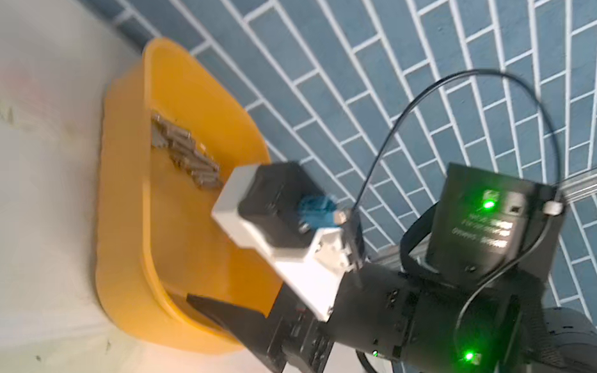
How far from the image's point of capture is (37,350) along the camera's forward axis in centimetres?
27.6

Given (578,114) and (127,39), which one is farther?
(578,114)

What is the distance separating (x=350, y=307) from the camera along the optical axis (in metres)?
0.240

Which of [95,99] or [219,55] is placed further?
[219,55]

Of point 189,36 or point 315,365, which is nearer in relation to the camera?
point 315,365

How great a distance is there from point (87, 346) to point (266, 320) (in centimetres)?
13.5

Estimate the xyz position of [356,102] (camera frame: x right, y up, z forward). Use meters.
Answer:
(0.079, 0.097, 0.589)

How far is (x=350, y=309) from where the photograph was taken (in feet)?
0.787

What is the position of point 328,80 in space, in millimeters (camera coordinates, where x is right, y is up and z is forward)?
(42, 114, 560)

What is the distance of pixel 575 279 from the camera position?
711 millimetres

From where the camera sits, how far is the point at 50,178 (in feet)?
1.110

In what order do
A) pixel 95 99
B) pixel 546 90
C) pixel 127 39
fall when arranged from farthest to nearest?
1. pixel 546 90
2. pixel 127 39
3. pixel 95 99

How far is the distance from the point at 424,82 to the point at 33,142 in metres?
0.420

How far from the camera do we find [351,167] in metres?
0.689

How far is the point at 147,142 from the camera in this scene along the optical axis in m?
0.330

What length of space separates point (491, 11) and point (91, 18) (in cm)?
39.4

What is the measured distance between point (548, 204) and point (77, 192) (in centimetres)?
31.7

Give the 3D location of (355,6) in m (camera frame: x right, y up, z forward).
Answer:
(0.064, 0.168, 0.488)

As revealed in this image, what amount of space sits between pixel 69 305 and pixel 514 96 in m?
0.568

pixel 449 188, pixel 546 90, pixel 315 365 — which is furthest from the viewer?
pixel 546 90

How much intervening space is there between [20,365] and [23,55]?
0.208 metres

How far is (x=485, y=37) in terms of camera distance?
0.520 meters

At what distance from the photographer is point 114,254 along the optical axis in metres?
0.308
